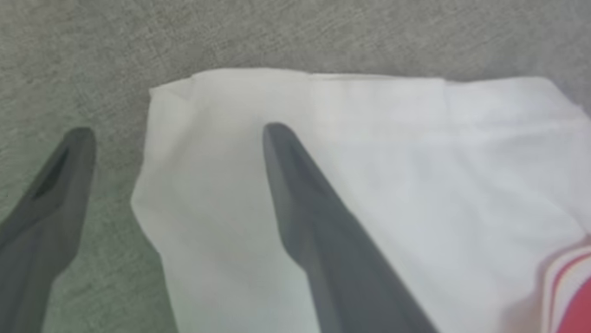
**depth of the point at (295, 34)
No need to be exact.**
5 inches

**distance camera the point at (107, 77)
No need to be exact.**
4 inches

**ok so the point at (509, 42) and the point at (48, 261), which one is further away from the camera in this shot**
the point at (509, 42)

